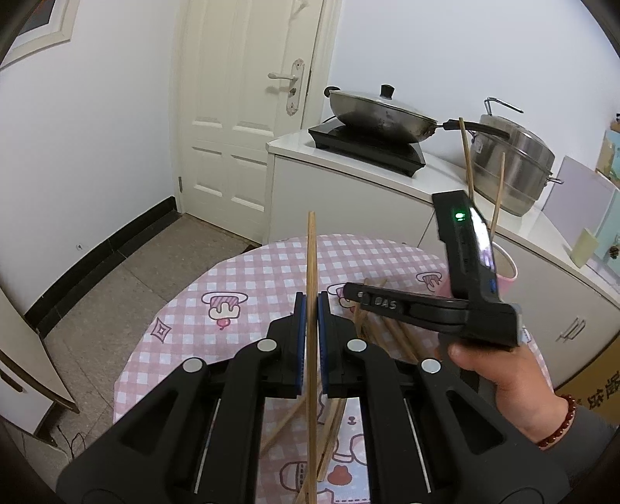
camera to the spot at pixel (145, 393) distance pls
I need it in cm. 14.4
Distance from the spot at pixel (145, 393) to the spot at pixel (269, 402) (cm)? 11.9
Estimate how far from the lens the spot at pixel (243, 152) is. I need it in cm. 112.1
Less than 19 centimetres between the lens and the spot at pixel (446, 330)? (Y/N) Y.
